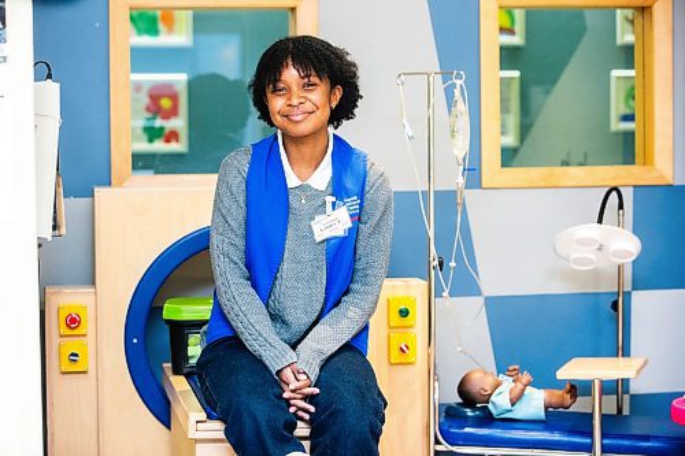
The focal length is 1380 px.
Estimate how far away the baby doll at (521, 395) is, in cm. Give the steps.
Edges: (457, 388), (578, 396)
Physical size ≈ 39.1 cm
Apparent size = sqrt((578 - 457)^2 + (396 - 388)^2) = 121 px
Distance from the camera = focal length * physical size / apparent size = 1380 * 39.1 / 121 = 445.9 cm
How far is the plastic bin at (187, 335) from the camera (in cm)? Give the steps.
Edges: (186, 297), (186, 374)
Physical size ≈ 24.6 cm
Apparent size = 374 - 297 = 77 px
Distance from the camera = focal length * physical size / apparent size = 1380 * 24.6 / 77 = 440.9 cm
